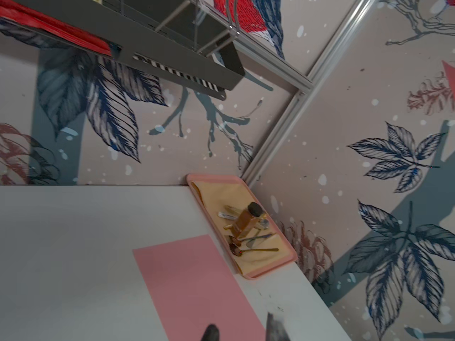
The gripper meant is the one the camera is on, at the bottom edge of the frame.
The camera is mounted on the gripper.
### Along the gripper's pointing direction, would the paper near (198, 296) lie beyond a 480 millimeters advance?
No.

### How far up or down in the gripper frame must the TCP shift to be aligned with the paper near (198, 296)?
Down 319 millimeters.

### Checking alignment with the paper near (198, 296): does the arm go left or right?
Left.

